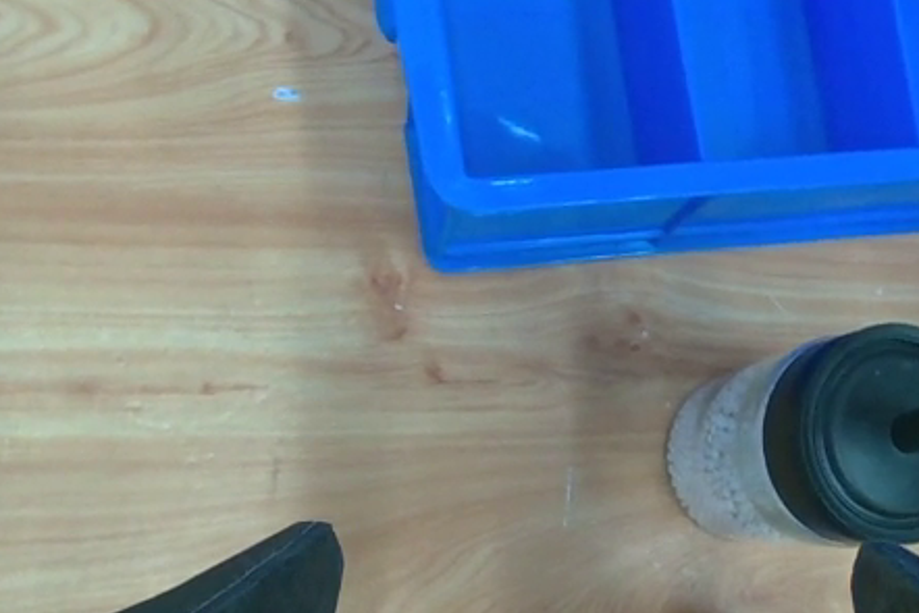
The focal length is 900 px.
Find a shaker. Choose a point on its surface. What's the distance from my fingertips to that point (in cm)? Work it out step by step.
Where the fingertips would meet: pixel (591, 555), depth ≈ 14.9 cm
Shaker: pixel (834, 445), depth ≈ 23.7 cm
Ahead = object depth − fingertip depth = 23.7 − 14.9 = 8.8 cm
Right of the fingertips ≈ 6.4 cm
Down from the fingertips ≈ -1.8 cm
Distance = √(ahead² + right² + down²) = √(8.8² + 6.4² + (-1.8)²) = 11.0 cm
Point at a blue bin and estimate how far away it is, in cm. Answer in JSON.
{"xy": [687, 92], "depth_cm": 28.9}
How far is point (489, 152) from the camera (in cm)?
33.1
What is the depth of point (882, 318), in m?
0.371
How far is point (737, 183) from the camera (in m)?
0.261
